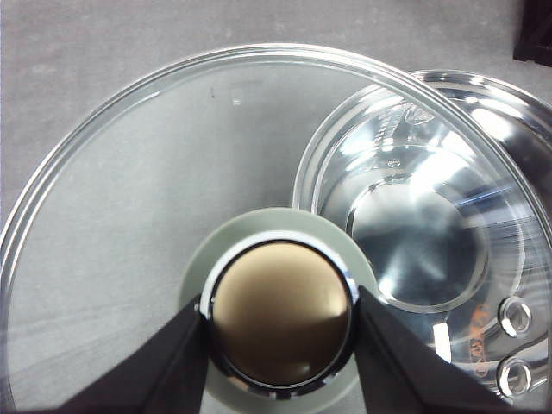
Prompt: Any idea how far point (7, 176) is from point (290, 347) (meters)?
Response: 0.481 meters

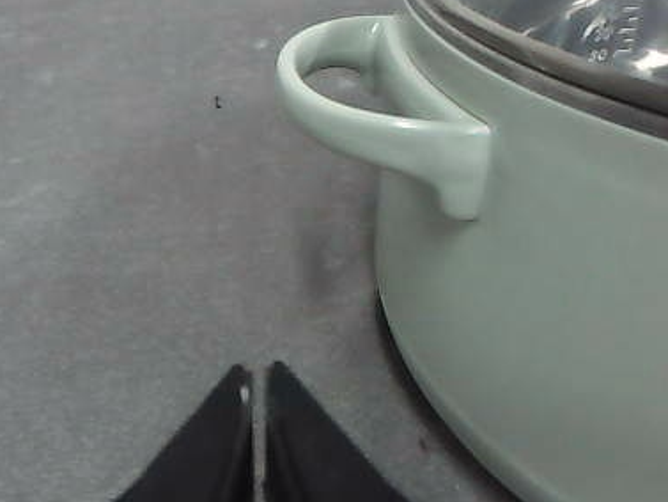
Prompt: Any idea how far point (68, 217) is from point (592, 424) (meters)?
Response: 0.267 meters

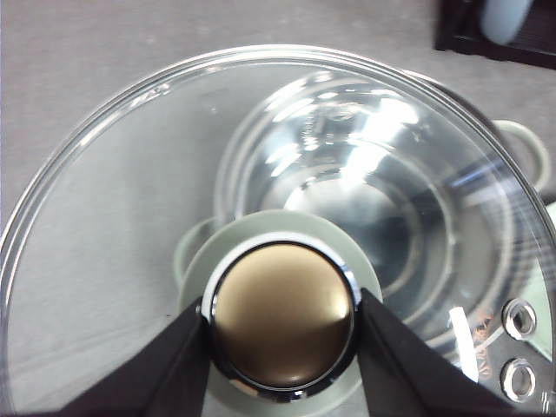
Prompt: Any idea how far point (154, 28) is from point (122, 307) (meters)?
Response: 0.348 meters

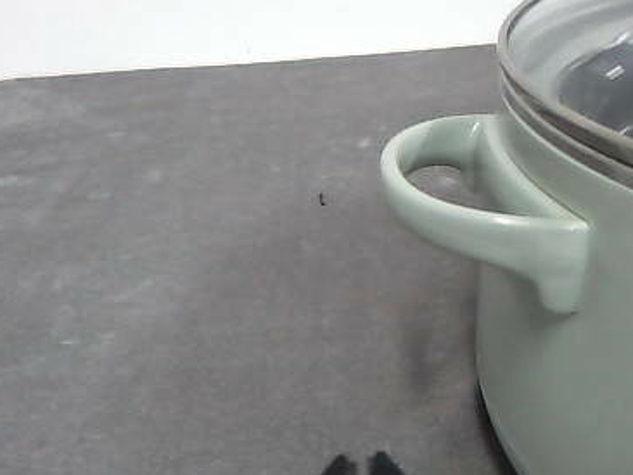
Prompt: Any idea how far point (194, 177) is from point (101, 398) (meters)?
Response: 0.223 meters

